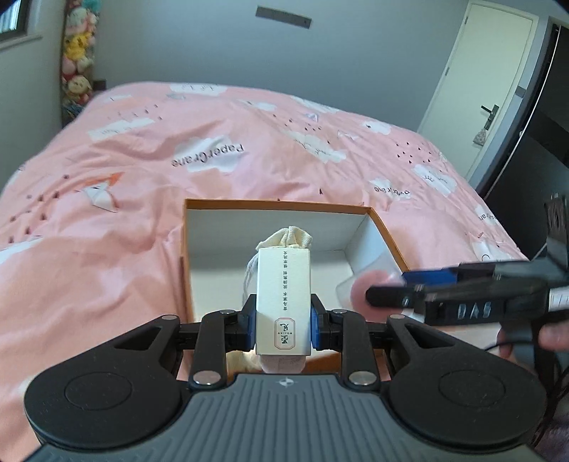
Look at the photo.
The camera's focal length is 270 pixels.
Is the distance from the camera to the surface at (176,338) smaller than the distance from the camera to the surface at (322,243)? Yes
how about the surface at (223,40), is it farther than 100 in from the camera No
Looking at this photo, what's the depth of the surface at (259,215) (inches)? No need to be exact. 15 in
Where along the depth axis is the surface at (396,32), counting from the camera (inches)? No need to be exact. 65 in
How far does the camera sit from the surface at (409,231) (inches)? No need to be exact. 18 in
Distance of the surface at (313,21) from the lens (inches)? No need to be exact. 61 in
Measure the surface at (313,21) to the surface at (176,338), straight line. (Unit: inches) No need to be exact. 89 in
